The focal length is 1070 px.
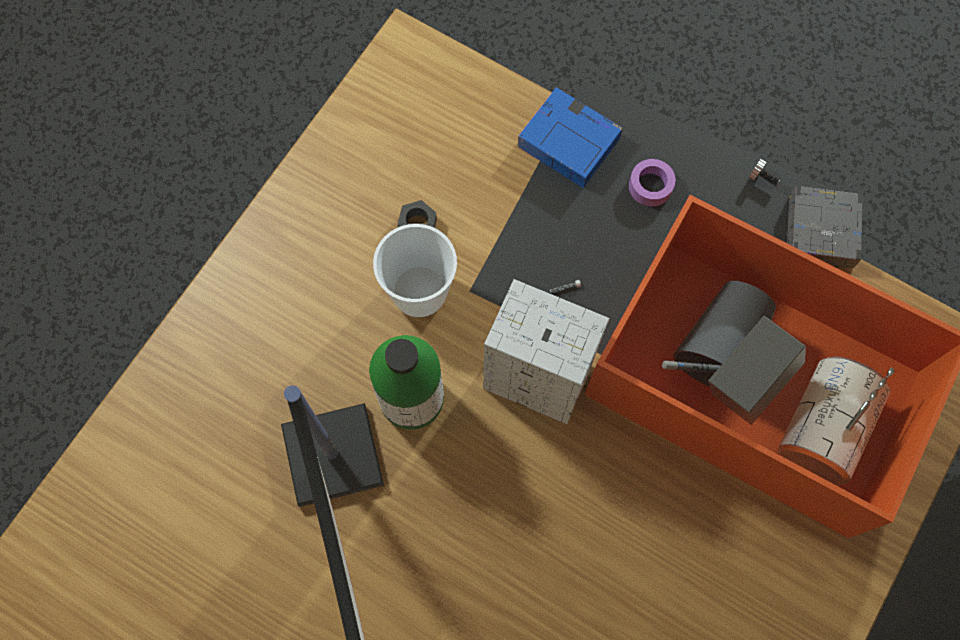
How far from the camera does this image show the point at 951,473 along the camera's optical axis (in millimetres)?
1831

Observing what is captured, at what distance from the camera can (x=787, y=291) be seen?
1.122 m

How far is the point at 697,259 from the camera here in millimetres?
1166

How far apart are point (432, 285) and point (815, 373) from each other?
40.8 cm

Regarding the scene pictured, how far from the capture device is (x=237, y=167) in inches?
79.01

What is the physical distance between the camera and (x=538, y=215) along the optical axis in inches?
46.66

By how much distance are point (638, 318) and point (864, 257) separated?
97.6cm

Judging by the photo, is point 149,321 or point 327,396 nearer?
point 327,396

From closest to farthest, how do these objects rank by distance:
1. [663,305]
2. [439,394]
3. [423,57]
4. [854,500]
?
[854,500], [439,394], [663,305], [423,57]

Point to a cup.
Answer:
(724, 326)

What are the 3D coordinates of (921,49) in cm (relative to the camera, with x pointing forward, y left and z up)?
(209.2, -86.3, 52.9)

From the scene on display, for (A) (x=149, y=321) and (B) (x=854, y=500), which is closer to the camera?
(B) (x=854, y=500)

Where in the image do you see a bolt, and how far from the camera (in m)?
[763, 174], 1.186 m

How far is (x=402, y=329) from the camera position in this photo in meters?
1.143

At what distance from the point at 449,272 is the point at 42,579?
0.507 m

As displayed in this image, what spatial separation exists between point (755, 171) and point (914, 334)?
249 mm

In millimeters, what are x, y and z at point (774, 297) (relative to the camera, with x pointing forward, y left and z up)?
(1150, -316, 24)

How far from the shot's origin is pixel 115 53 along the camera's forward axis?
2.083 meters

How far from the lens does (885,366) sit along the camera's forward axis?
3.704 ft
